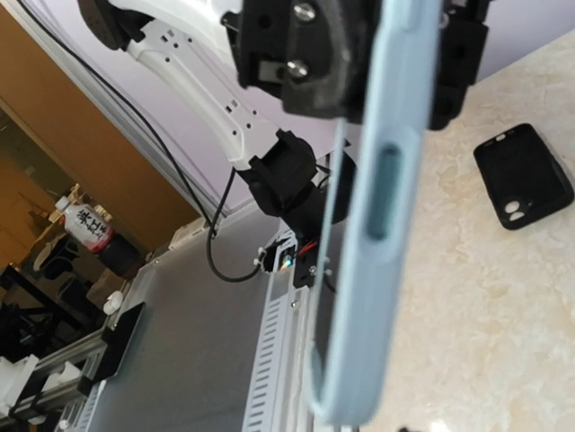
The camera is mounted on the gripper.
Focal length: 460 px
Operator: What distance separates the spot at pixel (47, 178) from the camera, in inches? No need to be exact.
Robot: Around 201 in.
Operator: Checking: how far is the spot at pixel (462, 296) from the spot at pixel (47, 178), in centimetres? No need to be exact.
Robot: About 559 cm, straight-line.
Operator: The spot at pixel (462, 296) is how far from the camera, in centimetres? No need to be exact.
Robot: The camera is 39 cm from the spot at pixel (462, 296).
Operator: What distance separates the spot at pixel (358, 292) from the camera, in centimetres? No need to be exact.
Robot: It's roughly 8 cm from the lens.
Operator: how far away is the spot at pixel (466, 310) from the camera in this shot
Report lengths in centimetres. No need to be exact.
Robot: Maybe 38 cm.
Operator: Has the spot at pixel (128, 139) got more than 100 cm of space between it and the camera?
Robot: No.
